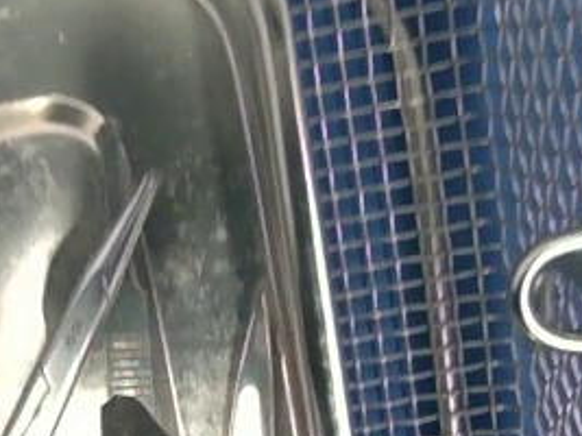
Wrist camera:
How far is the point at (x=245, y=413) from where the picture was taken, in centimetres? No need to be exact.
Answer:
19 cm
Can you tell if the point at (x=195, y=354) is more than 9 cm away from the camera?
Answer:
Yes
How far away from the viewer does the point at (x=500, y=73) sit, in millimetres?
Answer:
185 mm
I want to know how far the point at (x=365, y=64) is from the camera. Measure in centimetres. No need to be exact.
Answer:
19 cm
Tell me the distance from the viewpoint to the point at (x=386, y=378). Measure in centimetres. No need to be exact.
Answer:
20 cm
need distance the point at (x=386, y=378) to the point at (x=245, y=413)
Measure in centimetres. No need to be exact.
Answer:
3 cm
